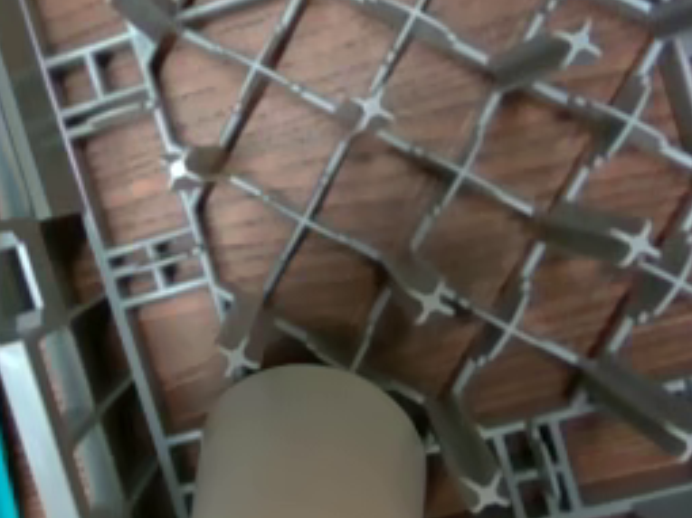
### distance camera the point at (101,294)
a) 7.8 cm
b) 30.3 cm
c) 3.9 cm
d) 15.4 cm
b

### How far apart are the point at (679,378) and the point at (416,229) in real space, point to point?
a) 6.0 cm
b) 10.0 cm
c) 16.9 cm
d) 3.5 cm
b

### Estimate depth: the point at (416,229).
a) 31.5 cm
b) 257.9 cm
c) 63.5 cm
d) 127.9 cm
a

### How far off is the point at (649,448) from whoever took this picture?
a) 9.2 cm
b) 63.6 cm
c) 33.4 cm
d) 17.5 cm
c

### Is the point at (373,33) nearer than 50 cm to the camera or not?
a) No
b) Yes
b

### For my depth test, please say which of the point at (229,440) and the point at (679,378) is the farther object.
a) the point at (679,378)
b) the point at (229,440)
a

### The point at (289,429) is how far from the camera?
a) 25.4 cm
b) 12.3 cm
a

